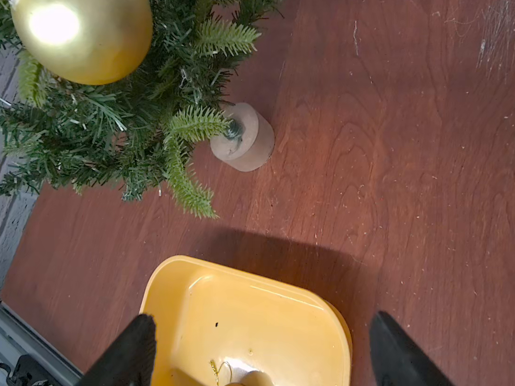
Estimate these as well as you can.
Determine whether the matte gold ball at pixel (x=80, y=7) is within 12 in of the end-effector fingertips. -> Yes.
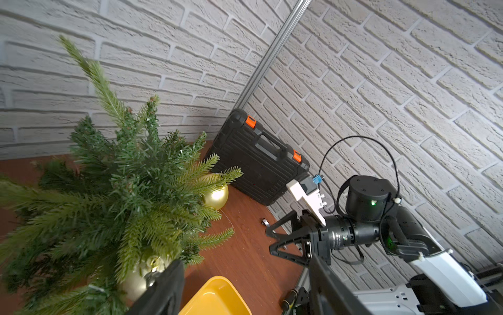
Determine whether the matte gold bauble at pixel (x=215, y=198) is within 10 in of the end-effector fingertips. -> Yes.
